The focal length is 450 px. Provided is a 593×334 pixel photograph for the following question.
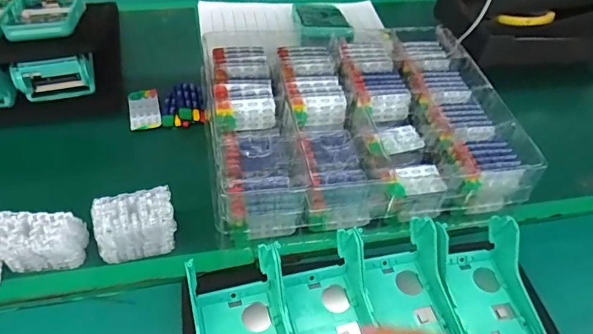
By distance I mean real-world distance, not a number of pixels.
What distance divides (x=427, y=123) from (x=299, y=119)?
0.149m

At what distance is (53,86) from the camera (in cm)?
54.2

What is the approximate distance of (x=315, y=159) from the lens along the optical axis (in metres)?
0.491

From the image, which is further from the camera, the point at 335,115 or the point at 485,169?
the point at 335,115

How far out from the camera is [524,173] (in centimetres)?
46.4

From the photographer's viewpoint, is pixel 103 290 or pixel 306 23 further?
pixel 306 23

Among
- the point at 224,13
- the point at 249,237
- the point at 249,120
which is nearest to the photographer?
the point at 249,237

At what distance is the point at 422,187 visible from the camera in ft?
1.535

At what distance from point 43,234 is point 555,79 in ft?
2.420

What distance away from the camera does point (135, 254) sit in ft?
1.400

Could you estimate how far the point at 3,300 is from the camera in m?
0.398

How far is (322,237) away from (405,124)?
7.01 inches

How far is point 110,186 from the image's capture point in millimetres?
631

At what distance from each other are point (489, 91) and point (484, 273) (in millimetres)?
211

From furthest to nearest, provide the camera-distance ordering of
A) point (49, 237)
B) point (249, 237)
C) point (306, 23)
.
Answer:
point (306, 23)
point (249, 237)
point (49, 237)

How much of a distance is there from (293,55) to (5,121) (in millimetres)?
369

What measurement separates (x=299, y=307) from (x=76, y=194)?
0.376m

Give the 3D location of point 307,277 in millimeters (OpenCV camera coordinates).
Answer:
(11, 107, 437)

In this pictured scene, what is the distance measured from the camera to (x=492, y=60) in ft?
2.304

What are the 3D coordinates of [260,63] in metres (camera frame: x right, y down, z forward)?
(-0.044, -0.128, 0.553)

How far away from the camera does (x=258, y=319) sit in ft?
1.329

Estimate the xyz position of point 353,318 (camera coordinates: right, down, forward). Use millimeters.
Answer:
(53, 140, 417)

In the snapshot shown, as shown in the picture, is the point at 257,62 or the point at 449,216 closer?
the point at 449,216
